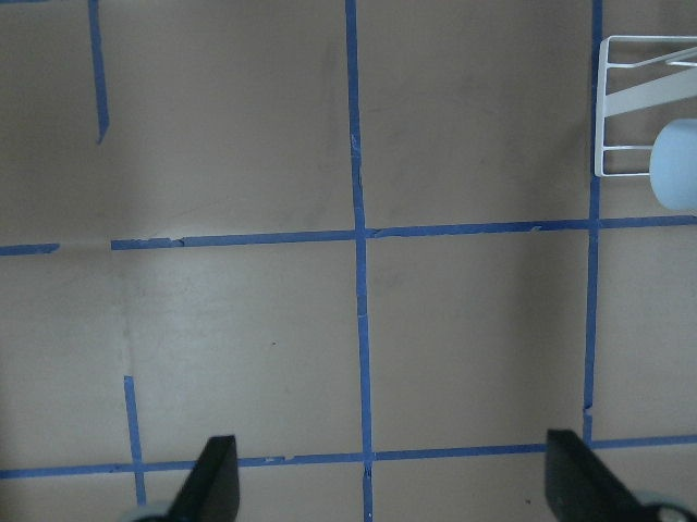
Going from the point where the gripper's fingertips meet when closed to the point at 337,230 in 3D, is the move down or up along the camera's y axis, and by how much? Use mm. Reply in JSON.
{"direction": "up", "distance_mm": 89}

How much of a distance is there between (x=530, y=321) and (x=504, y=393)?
8.2 centimetres

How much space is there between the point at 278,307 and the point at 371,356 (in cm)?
11.0

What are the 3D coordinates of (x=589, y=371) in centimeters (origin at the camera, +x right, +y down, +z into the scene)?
(25.2, 11.7, 53.5)

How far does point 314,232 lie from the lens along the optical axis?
50.9cm

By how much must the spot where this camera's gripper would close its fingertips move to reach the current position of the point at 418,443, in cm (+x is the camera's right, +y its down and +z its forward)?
(6.1, 13.8, 38.2)

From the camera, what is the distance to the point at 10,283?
51.0 centimetres

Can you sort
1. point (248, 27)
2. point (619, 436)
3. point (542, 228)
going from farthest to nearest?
point (619, 436), point (542, 228), point (248, 27)

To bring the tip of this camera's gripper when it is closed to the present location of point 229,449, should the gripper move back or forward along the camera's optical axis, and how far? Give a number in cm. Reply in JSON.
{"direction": "back", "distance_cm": 2.4}

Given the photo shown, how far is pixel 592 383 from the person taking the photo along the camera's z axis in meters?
0.537

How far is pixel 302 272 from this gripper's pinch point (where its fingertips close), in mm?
362

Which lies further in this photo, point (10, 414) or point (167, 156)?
point (10, 414)

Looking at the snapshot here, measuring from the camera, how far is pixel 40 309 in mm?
515

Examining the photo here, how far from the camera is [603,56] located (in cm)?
48.0

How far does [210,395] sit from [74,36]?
37.6cm

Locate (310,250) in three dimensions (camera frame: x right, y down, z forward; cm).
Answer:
(-4.0, -1.1, 51.1)

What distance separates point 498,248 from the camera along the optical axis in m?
0.514

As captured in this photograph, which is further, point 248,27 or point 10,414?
point 10,414

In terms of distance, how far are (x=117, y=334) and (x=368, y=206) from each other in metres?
0.289

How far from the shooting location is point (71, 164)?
1.624ft

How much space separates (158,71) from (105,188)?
0.412 ft

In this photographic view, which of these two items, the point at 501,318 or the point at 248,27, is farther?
the point at 501,318

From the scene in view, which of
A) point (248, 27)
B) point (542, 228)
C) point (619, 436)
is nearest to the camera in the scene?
point (248, 27)

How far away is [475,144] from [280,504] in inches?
16.99

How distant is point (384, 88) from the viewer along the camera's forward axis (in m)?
0.490

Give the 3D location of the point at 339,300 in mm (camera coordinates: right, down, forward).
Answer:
(-12, 41, 519)

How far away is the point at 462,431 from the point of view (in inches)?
21.31
